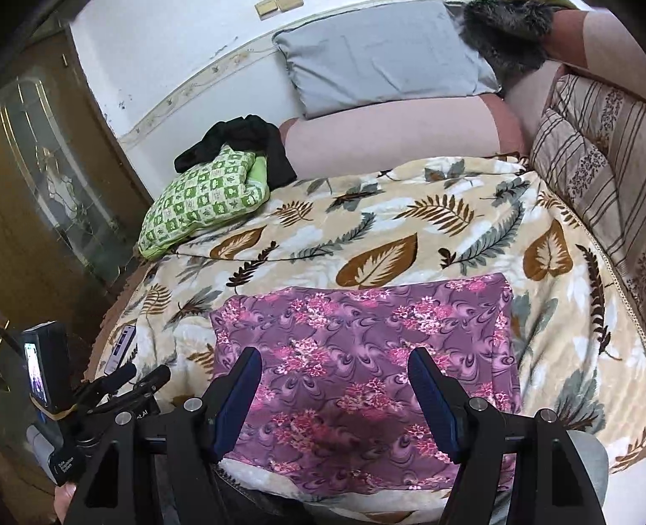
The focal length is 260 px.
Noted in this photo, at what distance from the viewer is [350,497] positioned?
0.684 ft

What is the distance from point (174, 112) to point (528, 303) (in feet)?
4.598

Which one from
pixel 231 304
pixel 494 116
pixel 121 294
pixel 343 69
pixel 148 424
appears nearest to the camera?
pixel 148 424

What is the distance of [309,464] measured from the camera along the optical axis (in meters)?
0.223

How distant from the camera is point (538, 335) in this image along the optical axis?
23.5 cm

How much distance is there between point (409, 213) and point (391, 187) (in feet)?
0.413

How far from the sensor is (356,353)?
312 millimetres

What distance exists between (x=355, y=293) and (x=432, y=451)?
0.805ft

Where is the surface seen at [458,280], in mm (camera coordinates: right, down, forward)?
(190, 22, 331)

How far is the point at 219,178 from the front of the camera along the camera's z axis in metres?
0.694

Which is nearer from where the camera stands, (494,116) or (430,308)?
(430,308)

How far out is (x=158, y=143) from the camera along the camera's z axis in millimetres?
1031

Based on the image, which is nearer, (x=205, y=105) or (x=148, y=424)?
(x=148, y=424)

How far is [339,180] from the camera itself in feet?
2.348

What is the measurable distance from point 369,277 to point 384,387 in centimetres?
21.4

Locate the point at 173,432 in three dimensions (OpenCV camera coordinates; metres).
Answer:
(-0.047, 0.051, 0.057)

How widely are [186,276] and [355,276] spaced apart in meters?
0.482

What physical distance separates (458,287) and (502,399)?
164 millimetres

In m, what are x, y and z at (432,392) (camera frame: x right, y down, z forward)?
(0.040, 0.047, 0.081)

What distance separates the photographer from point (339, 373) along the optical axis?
29.7cm

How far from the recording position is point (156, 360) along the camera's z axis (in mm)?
440

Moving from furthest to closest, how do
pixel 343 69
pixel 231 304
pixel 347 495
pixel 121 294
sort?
pixel 121 294 > pixel 343 69 > pixel 231 304 > pixel 347 495

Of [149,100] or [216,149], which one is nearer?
[216,149]
